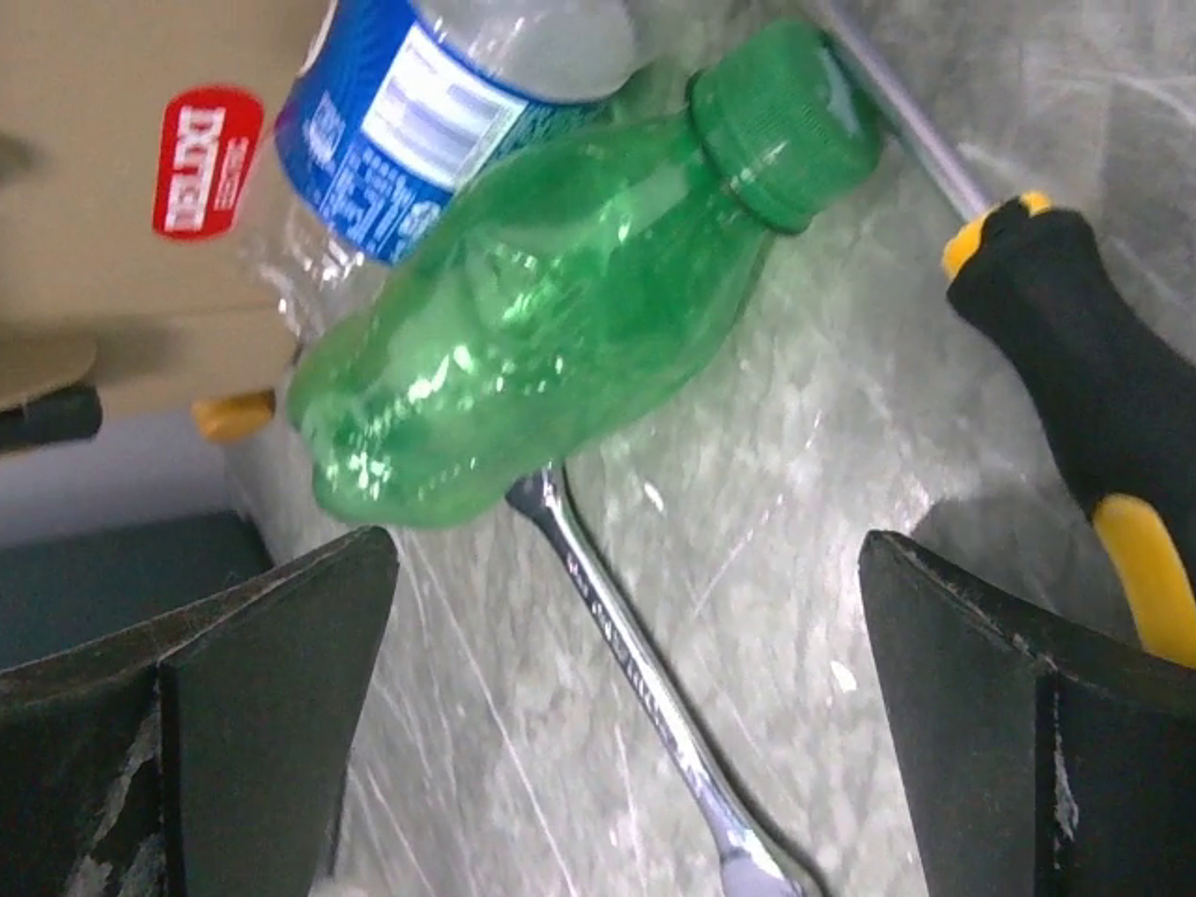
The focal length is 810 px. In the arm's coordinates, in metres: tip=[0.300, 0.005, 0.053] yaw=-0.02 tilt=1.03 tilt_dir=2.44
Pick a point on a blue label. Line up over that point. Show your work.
Blue label: pixel (395, 122)
Going straight down, the gripper lands at: (791, 495)
Offset right in the image ≈ -0.064 m
Offset up in the image ≈ 0.077 m
Image right, in the arm's axes = (cos(yaw), sin(yaw)) = (cos(-0.02), sin(-0.02)) = (1.000, -0.020)
Image up, in the arm's axes = (-sin(yaw), cos(yaw)) = (0.020, 1.000)
Move = offset right · image right + offset up · image up = -0.064 · (1.000, -0.020) + 0.077 · (0.020, 1.000) = (-0.062, 0.078) m
Target = tip + move = (0.300, 0.005) + (-0.062, 0.078) = (0.238, 0.083) m
Distance to move = √((-0.062)² + 0.078²) = 0.100 m
Lined up to begin with (within 0.02 m)? 0.100 ≥ 0.02, so no
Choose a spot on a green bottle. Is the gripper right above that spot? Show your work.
Green bottle: pixel (559, 307)
Going straight down, the gripper lands at: (791, 495)
Offset right in the image ≈ -0.013 m
Offset up in the image ≈ 0.043 m
Image right, in the arm's axes = (cos(yaw), sin(yaw)) = (cos(-0.02), sin(-0.02)) = (1.000, -0.020)
Image up, in the arm's axes = (-sin(yaw), cos(yaw)) = (0.020, 1.000)
Move = offset right · image right + offset up · image up = -0.013 · (1.000, -0.020) + 0.043 · (0.020, 1.000) = (-0.012, 0.043) m
Target = tip + move = (0.300, 0.005) + (-0.012, 0.043) = (0.288, 0.048) m
Distance to move = √((-0.012)² + 0.043²) = 0.045 m
Lined up (within 0.02 m)? 0.045 ≥ 0.02, so no
